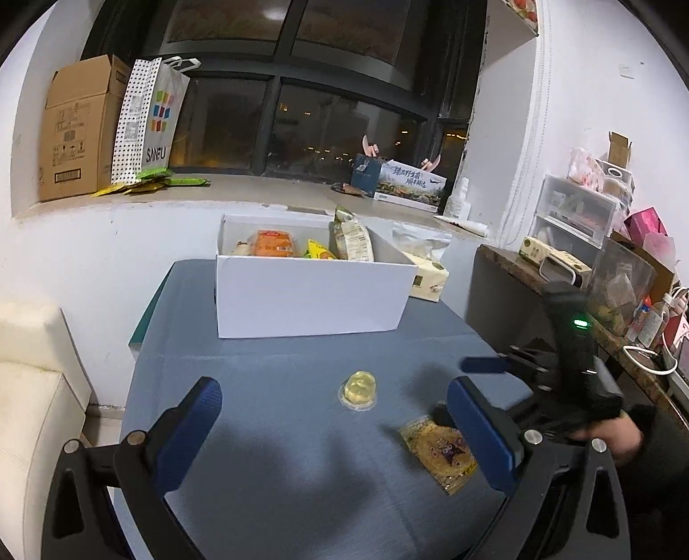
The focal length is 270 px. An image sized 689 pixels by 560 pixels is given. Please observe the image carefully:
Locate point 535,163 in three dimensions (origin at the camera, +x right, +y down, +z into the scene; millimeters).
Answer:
(652, -409, 702)

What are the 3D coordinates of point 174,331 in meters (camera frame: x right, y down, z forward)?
(-0.236, 0.068, 0.323)

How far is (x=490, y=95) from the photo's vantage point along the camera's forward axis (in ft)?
2.54

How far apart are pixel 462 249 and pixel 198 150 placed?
3.366 feet

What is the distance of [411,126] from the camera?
1.12 m

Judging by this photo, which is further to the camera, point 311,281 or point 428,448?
point 311,281

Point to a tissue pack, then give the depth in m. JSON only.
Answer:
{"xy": [426, 281], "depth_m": 0.562}

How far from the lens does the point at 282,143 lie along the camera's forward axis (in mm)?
984

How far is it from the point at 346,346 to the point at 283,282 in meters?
0.13

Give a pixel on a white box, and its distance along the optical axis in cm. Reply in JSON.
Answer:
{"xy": [311, 292], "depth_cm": 35.3}

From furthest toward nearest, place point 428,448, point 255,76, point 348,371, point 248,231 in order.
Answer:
point 255,76 → point 248,231 → point 348,371 → point 428,448

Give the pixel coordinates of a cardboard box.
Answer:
(80, 130)

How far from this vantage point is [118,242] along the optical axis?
0.44m

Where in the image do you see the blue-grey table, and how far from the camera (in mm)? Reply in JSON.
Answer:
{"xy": [262, 458], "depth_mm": 202}

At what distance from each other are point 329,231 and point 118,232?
0.46 meters

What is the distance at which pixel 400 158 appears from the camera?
3.862 feet

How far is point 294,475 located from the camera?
0.20 m

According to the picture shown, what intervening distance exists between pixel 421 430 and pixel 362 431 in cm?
6.5

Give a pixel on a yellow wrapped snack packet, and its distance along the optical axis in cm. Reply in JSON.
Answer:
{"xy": [440, 452], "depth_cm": 22.7}

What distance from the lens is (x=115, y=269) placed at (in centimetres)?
45.8

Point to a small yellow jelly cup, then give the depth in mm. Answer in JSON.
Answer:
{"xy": [360, 388], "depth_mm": 294}

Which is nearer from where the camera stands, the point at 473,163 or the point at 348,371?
the point at 348,371

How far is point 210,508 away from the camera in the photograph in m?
0.14
